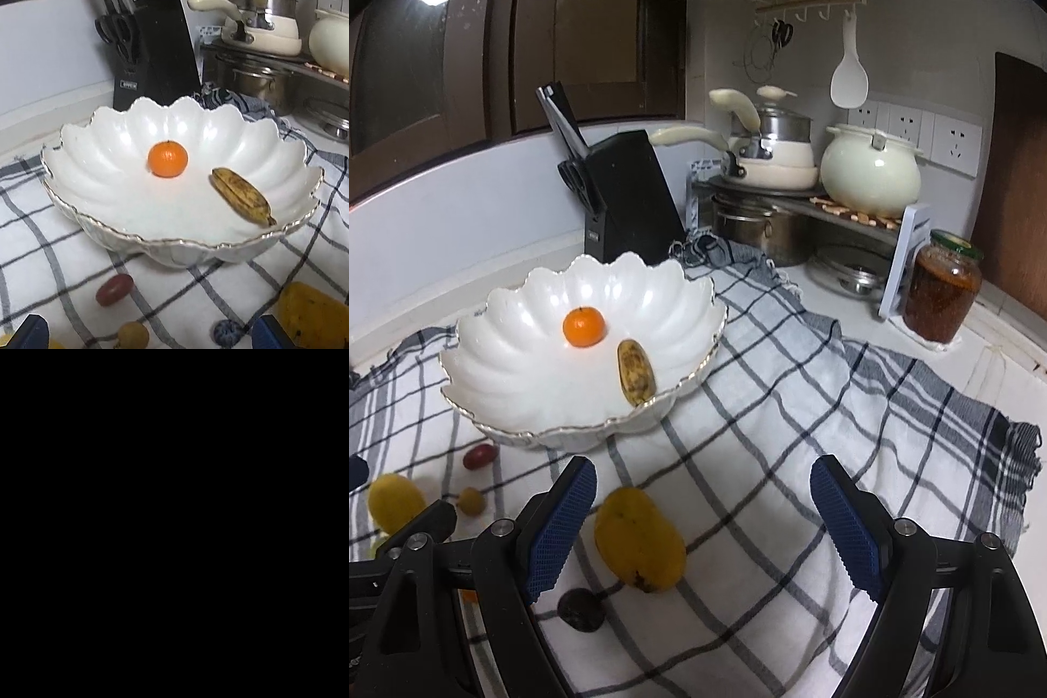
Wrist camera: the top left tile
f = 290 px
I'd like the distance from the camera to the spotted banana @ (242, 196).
287 millimeters.
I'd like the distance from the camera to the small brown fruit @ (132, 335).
170 millimeters.
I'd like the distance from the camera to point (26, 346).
73 millimeters.
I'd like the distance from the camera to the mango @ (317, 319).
167 millimeters.
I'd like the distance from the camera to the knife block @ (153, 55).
448 millimeters.
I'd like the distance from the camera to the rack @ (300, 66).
498 millimeters.
